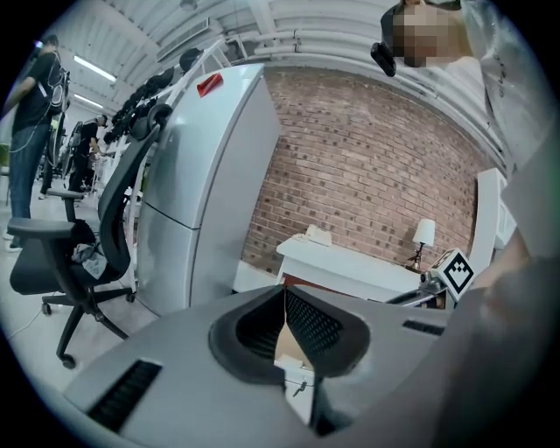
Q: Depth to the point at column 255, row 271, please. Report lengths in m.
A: 1.026
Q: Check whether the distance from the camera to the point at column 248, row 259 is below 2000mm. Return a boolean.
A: true
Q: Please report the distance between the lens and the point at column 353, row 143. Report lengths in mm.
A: 873
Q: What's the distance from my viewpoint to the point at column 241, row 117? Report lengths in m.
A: 0.483
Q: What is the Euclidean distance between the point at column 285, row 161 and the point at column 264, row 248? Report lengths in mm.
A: 713
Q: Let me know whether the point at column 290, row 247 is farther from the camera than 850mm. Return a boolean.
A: false
